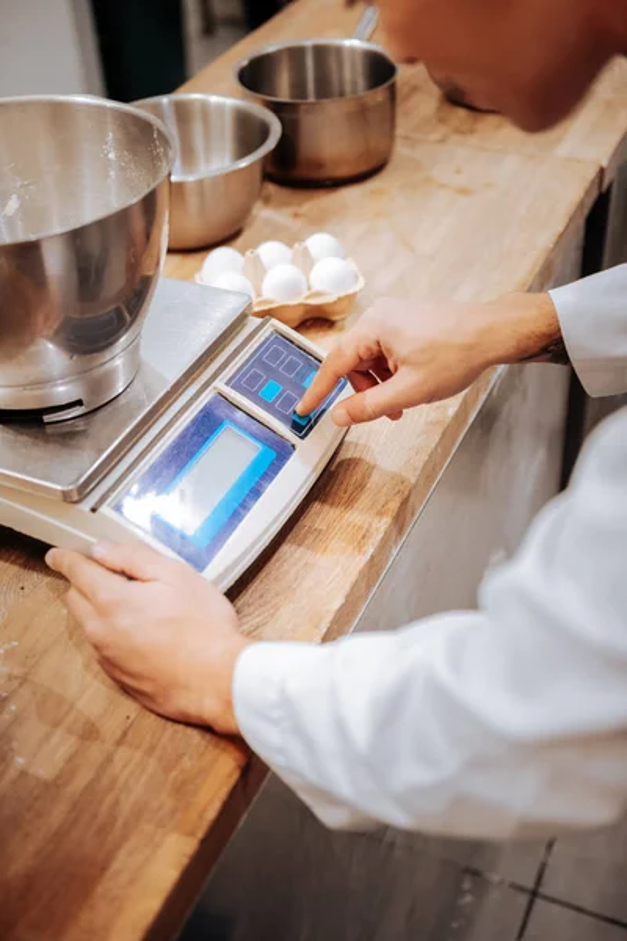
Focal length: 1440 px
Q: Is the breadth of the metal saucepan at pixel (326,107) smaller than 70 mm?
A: No
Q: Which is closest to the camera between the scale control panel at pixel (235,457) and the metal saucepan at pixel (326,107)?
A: The scale control panel
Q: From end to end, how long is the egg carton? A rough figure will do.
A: Approx. 138 mm
